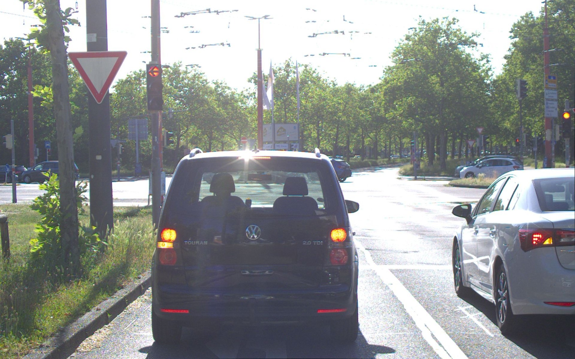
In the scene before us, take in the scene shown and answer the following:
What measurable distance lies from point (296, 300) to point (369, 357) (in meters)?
0.76

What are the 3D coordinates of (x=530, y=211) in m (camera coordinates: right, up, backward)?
(2.13, -0.31, -8.92)

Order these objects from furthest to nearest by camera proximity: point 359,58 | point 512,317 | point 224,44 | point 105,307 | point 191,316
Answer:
1. point 359,58
2. point 224,44
3. point 105,307
4. point 512,317
5. point 191,316

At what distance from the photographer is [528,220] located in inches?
347

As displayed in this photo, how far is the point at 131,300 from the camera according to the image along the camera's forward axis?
10577 mm

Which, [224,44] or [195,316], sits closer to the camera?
[195,316]

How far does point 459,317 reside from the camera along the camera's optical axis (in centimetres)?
1019

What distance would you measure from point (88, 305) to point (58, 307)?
0.50 metres

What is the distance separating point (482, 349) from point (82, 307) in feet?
12.5

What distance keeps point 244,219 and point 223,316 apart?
1.97 m

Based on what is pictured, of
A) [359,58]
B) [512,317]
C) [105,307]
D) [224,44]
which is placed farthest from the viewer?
[359,58]

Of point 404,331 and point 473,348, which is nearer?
point 473,348

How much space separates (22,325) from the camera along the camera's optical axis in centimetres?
824

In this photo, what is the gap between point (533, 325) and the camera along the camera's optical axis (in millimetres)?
8690

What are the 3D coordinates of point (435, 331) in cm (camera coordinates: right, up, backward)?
(135, -139, -924)

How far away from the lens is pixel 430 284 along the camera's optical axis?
1301 cm

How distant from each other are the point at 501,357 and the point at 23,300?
14.4ft

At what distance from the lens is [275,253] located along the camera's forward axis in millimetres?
8084

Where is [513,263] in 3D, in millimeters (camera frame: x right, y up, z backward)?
(1947, -742, -8776)

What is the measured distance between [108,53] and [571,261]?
8297mm

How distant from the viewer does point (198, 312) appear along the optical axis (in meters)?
7.99

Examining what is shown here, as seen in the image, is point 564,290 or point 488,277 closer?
point 564,290

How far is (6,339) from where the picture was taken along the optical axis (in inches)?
307
